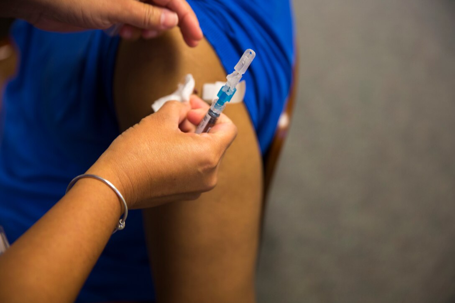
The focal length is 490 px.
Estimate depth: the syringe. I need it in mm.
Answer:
It's about 466 mm away.
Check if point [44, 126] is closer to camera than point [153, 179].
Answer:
No
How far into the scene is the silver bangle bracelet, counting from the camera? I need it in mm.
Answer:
That's 411 mm.
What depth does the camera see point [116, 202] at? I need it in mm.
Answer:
About 417 mm from the camera.
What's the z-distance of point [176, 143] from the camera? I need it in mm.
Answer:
449 mm.
